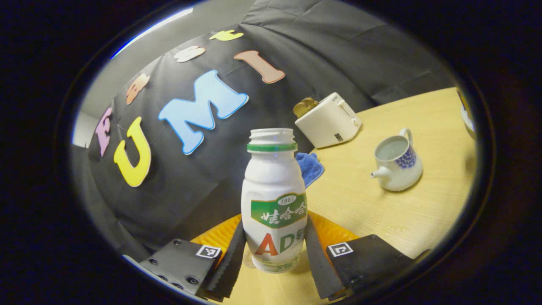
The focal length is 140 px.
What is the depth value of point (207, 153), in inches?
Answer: approx. 20.6 inches
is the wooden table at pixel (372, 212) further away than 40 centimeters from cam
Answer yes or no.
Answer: no
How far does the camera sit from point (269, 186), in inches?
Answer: approx. 3.4 inches
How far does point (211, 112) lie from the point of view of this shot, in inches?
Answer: approx. 20.5 inches
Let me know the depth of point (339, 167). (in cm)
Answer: approx. 34.2 centimeters
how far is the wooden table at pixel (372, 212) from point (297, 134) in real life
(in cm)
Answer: approx. 49.8 centimeters
